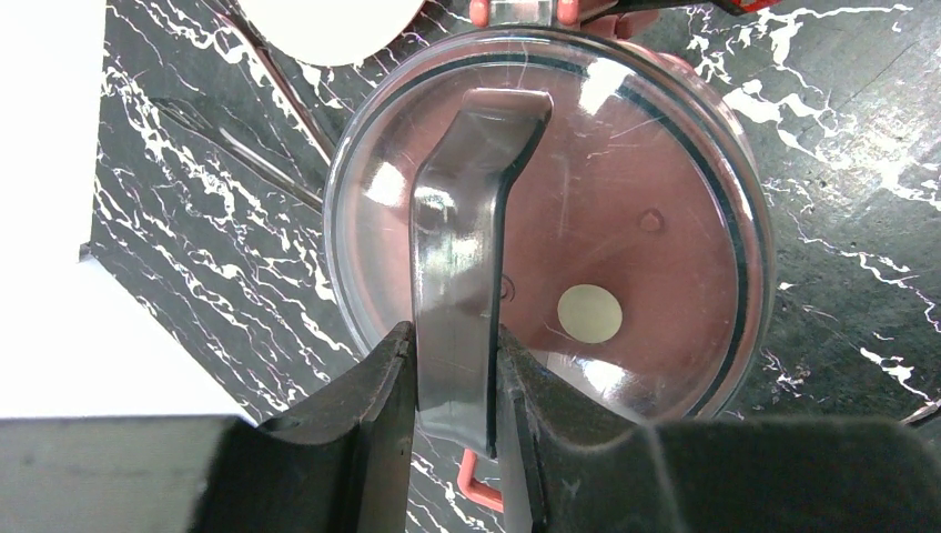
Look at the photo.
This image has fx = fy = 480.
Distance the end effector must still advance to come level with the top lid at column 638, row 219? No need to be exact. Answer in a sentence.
Only counting the approach direction, the top lid at column 638, row 219 is forward of the fingertip plane by 15 mm.
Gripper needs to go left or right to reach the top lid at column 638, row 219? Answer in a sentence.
Measured against the claw, the top lid at column 638, row 219 lies right.
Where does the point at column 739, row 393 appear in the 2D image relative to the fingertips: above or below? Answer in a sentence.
The point at column 739, row 393 appears below the fingertips in the 2D image.
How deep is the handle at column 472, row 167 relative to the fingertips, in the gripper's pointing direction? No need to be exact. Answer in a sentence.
Projected onto the approach axis, the distance from the fingertips to the handle at column 472, row 167 comes to 6 mm.
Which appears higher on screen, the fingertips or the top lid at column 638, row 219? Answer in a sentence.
The top lid at column 638, row 219 is higher in the image.
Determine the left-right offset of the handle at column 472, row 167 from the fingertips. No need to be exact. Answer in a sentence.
Measured left/right from the fingertips, the handle at column 472, row 167 sits 5 mm to the right.
